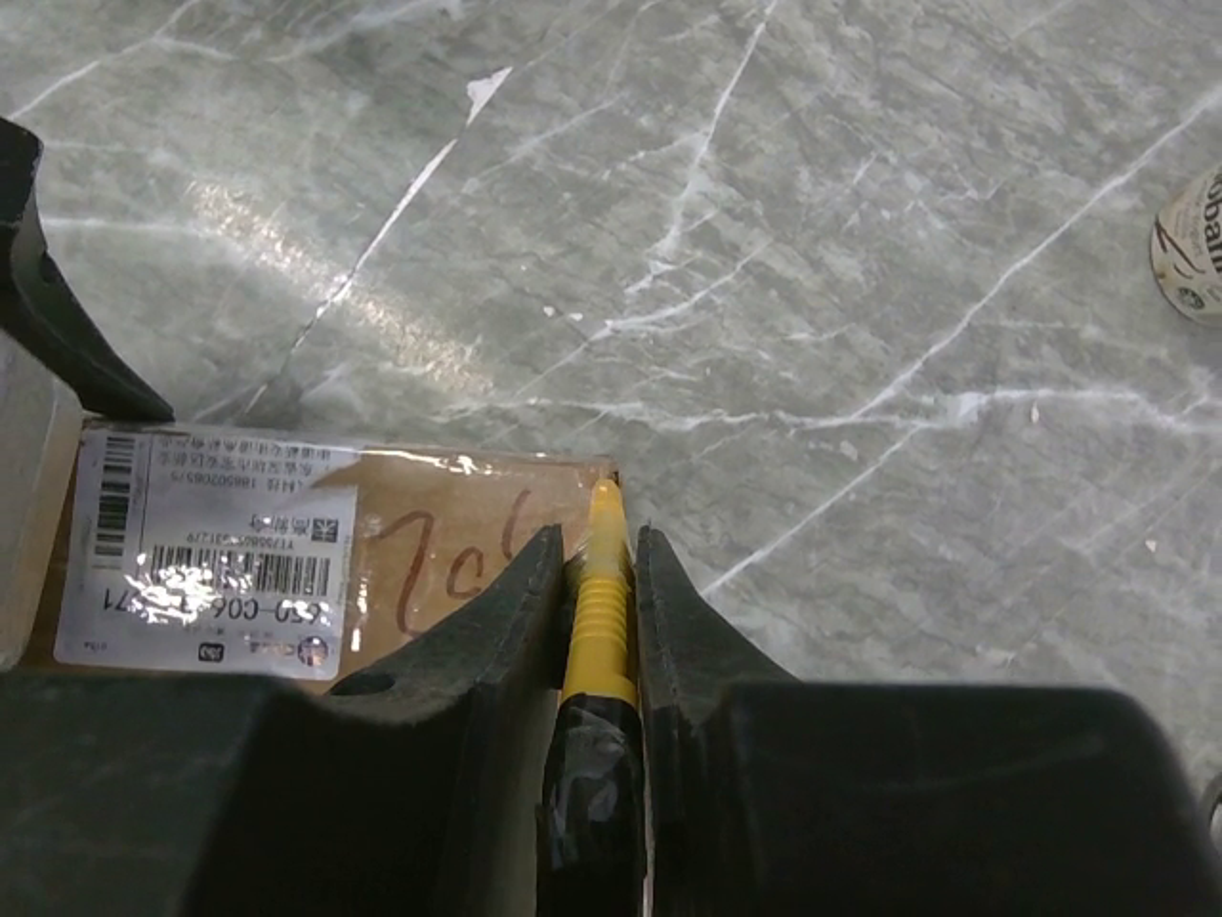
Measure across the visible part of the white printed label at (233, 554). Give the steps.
True size ≈ 7.3 cm
Edges: (72, 538), (345, 566)
Size in the image = sqrt((345 - 72)^2 + (566 - 538)^2) = 274 px
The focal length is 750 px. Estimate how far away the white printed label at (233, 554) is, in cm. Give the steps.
Distance from the camera = focal length * true size / size in the image = 750 * 7.3 / 274 = 20.0 cm
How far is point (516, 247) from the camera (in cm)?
29.2
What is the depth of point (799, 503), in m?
0.301
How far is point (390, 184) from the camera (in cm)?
28.8
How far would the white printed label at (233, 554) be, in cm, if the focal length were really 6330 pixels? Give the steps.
Distance from the camera = focal length * true size / size in the image = 6330 * 7.3 / 274 = 168.6 cm
